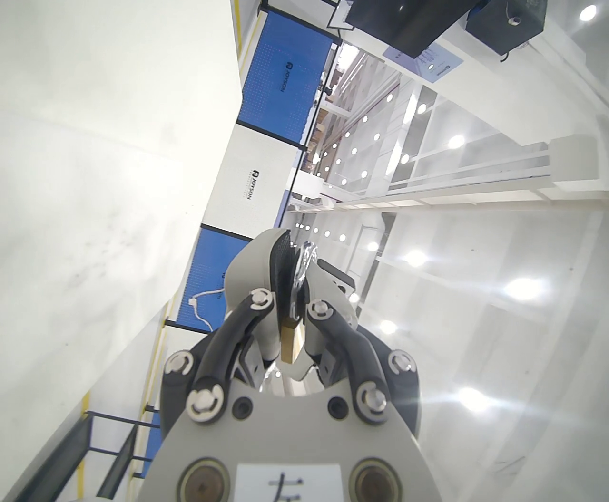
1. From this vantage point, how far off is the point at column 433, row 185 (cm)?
699.5 cm
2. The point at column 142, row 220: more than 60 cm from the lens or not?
no
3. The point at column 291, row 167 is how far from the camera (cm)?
306.7 cm
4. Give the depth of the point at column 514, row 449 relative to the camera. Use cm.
461.9 cm
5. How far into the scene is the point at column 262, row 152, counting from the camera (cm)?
298.8 cm
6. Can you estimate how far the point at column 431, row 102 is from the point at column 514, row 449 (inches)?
398.9 in
